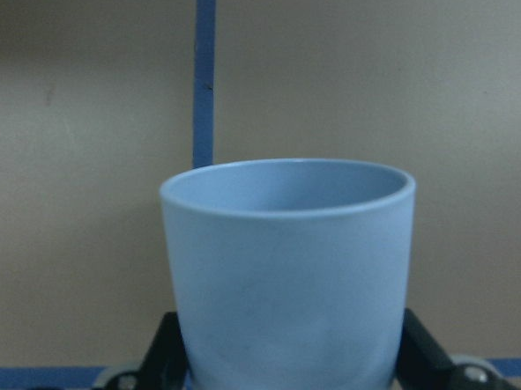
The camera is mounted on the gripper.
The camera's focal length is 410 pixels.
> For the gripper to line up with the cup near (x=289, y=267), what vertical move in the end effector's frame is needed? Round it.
Up: 3 centimetres
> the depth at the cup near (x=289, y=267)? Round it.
~13 centimetres
